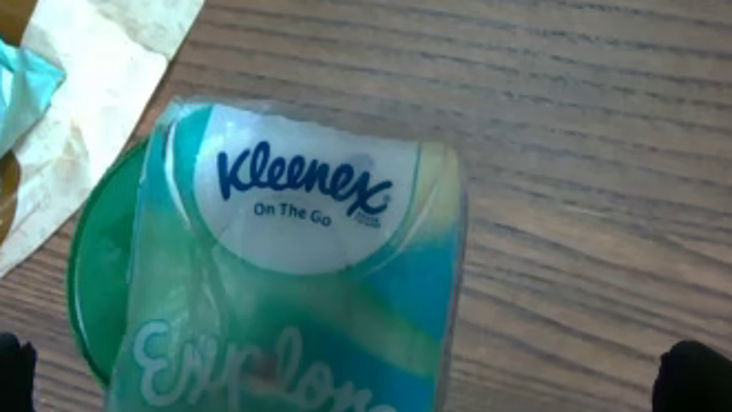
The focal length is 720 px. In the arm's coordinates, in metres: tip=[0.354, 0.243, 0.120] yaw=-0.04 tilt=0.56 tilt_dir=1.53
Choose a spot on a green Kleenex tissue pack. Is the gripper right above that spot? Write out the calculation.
Green Kleenex tissue pack: pixel (270, 302)
Where the gripper would land: (361, 352)
Gap right in the image ~ -0.014 m
Gap up in the image ~ 0.007 m
Image right, in the arm's axes = (cos(yaw), sin(yaw)) = (cos(-0.04), sin(-0.04)) = (0.999, -0.040)
Image up, in the arm's axes = (-sin(yaw), cos(yaw)) = (0.040, 0.999)
Move = gap right * image right + gap up * image up = -0.014 * (0.999, -0.040) + 0.007 * (0.040, 0.999) = (-0.014, 0.008) m
New position = tip + move = (0.354, 0.243) + (-0.014, 0.008) = (0.340, 0.251) m
Distance to move = sqrt((-0.014)**2 + 0.008**2) = 0.016 m
Lined up (within 0.02 m)? 0.016 < 0.02, so yes
